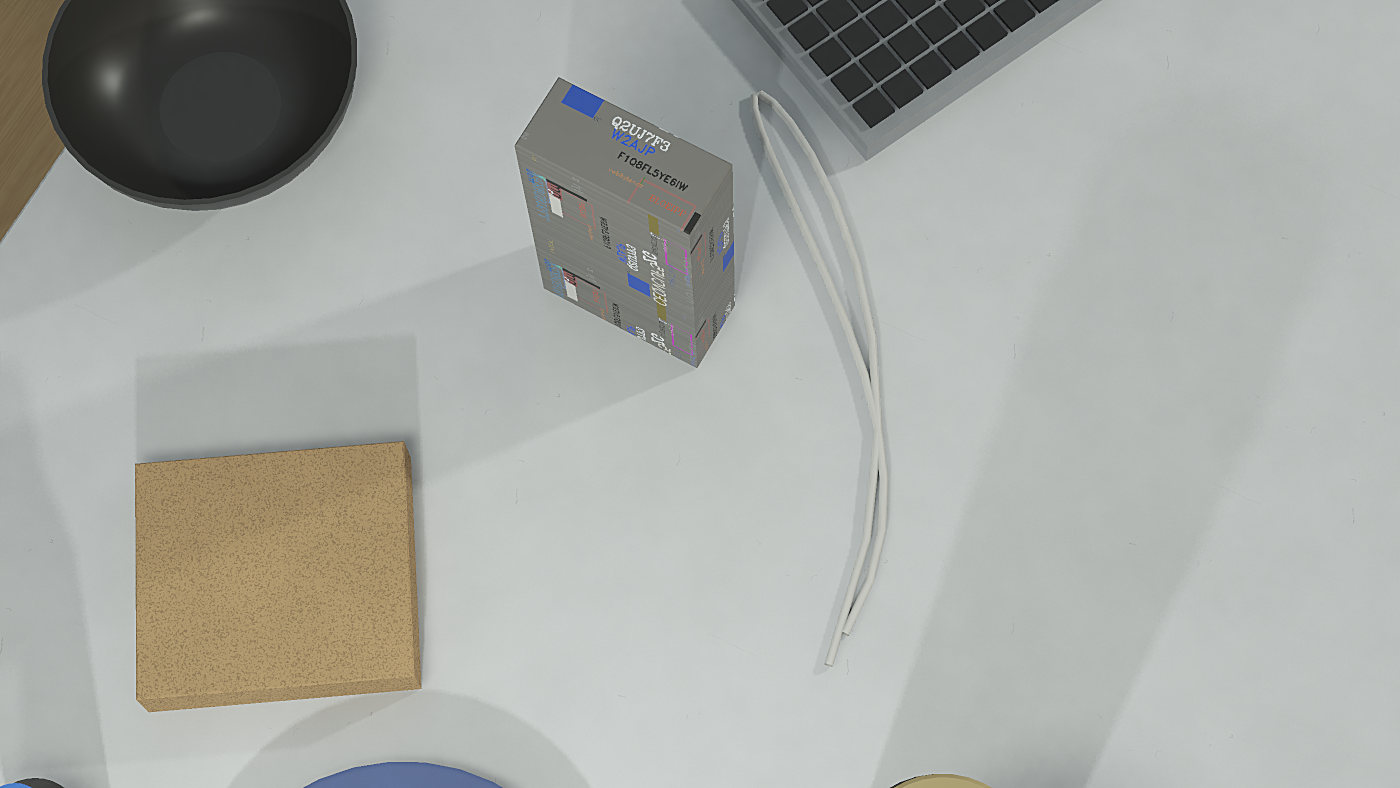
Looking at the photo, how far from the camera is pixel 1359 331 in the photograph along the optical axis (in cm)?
128.0

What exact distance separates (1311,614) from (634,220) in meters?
0.394

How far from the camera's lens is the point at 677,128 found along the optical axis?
1327mm

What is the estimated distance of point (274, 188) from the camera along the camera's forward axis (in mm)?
1269

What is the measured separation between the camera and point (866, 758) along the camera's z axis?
1210 mm

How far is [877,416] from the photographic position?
126.5cm

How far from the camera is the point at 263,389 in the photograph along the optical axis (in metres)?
1.281

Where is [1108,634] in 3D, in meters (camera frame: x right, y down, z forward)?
(0.202, 0.119, 1.229)

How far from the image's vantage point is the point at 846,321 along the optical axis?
4.209 ft

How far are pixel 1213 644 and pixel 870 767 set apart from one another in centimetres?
18.1

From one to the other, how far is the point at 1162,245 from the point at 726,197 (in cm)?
27.4

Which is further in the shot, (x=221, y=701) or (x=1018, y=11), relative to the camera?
(x=1018, y=11)

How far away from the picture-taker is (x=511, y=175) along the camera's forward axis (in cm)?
132.0

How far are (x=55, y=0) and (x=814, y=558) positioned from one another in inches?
48.33

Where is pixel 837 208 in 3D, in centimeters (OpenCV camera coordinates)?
(7.2, -9.8, 130.5)

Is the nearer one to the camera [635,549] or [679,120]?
[635,549]
